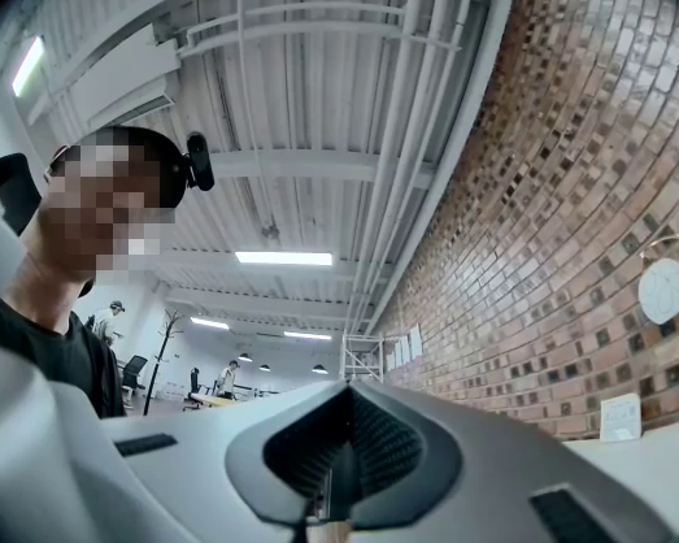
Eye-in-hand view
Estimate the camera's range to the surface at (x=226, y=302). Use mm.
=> The surface at (x=226, y=302) sits about 4246 mm away.
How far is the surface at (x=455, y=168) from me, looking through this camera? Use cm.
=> Roughly 120.5 cm from the viewpoint.
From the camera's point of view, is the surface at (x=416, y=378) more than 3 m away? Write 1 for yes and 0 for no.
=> 0
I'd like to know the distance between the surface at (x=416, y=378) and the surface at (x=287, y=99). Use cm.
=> Close to 273.8 cm.
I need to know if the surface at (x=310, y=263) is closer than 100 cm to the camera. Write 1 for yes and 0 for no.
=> 0
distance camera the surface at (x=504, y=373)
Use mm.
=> It's about 648 mm away.
